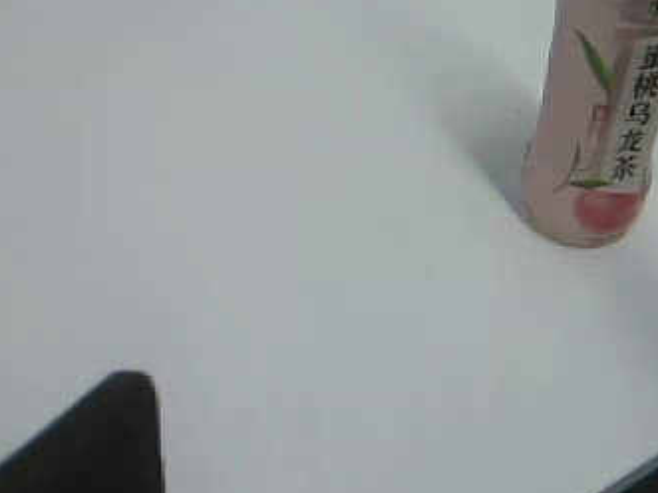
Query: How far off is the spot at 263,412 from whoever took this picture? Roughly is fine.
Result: Depth: 36 centimetres.
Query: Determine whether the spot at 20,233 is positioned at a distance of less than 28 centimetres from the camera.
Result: No
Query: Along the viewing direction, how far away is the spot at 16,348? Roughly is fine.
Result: It's about 39 centimetres away.
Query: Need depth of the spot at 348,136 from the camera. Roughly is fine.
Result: Roughly 46 centimetres from the viewpoint.
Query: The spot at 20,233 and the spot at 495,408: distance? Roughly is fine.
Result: The distance is about 21 centimetres.
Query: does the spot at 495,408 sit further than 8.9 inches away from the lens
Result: Yes
